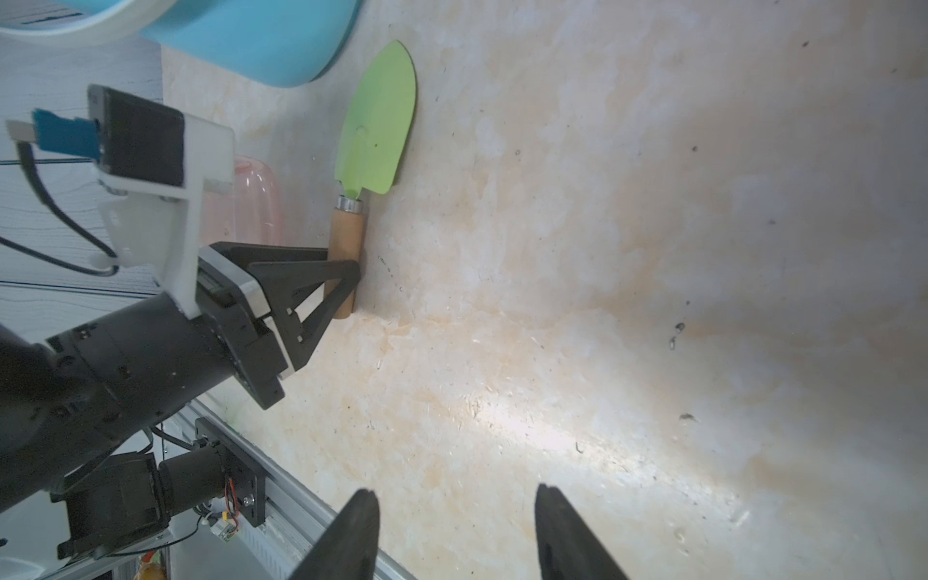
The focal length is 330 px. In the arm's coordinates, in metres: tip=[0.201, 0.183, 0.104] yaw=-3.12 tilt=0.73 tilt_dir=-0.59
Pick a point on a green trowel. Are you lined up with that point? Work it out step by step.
Green trowel: pixel (375, 129)
Going straight down, the gripper lands at: (564, 403)
Gap right in the picture ≈ -0.131 m
Gap up in the picture ≈ 0.155 m
Picture right, in the arm's axes = (cos(yaw), sin(yaw)) = (cos(-3.12), sin(-3.12)) = (-1.000, -0.022)
Picture up, in the arm's axes = (-sin(yaw), cos(yaw)) = (0.022, -1.000)
Move = gap right · picture right + gap up · picture up = -0.131 · (-1.000, -0.022) + 0.155 · (0.022, -1.000) = (0.134, -0.152) m
New position = tip + move = (0.201, 0.183) + (0.134, -0.152) = (0.335, 0.031) m
Length of the move = √(0.134² + (-0.152)²) = 0.203 m
Lined up (within 0.02 m)? 0.203 ≥ 0.02, so no
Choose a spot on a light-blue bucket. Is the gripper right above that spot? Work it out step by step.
Light-blue bucket: pixel (275, 41)
Going straight down, the gripper lands at: (564, 403)
Gap right in the picture ≈ -0.180 m
Gap up in the picture ≈ 0.205 m
Picture right, in the arm's axes = (cos(yaw), sin(yaw)) = (cos(-3.12), sin(-3.12)) = (-1.000, -0.022)
Picture up, in the arm's axes = (-sin(yaw), cos(yaw)) = (0.022, -1.000)
Move = gap right · picture right + gap up · picture up = -0.180 · (-1.000, -0.022) + 0.205 · (0.022, -1.000) = (0.185, -0.201) m
New position = tip + move = (0.201, 0.183) + (0.185, -0.201) = (0.386, -0.018) m
Length of the move = √(0.185² + (-0.201)²) = 0.273 m
Lined up (within 0.02 m)? 0.273 ≥ 0.02, so no
